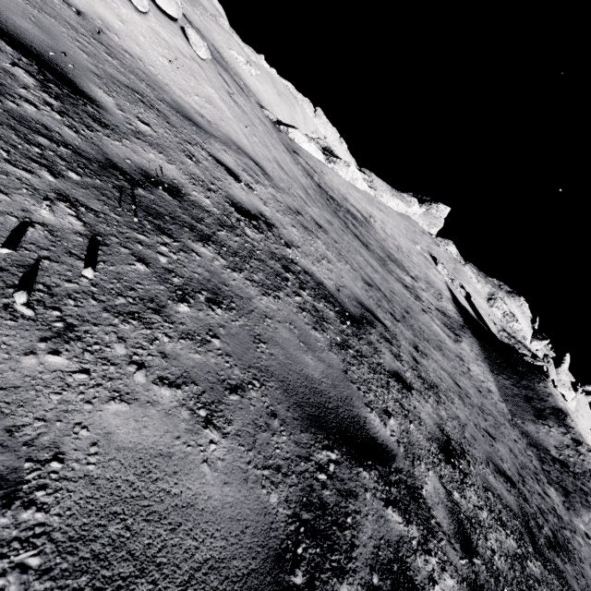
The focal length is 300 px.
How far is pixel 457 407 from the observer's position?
668 cm

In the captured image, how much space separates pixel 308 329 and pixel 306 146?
28.5 metres

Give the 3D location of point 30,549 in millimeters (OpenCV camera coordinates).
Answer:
(-657, 629, 731)

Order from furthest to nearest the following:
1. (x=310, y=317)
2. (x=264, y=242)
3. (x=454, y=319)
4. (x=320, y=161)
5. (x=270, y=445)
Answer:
(x=320, y=161), (x=454, y=319), (x=264, y=242), (x=310, y=317), (x=270, y=445)

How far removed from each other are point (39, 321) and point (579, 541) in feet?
41.5

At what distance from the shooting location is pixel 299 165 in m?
12.7

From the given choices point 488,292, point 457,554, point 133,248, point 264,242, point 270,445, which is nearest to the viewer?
point 270,445

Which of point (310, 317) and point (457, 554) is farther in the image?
point (310, 317)

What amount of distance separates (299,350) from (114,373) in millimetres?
1548

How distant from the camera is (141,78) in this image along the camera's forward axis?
4.38 meters

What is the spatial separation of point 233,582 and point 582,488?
20.1 meters

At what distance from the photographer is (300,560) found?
122 centimetres

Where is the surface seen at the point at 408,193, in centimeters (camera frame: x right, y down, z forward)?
(2099, -1894, 5484)

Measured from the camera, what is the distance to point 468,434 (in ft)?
18.5

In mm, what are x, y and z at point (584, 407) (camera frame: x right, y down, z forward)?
(52444, 20325, 53531)

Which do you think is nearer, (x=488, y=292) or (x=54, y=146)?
(x=54, y=146)

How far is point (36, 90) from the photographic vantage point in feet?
7.30

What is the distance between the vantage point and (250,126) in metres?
8.04

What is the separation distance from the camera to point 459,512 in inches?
111

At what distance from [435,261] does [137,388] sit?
39.4 m

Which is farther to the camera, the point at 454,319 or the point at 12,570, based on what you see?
the point at 454,319

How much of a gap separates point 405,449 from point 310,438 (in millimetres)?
1490

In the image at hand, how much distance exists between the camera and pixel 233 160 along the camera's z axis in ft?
16.7
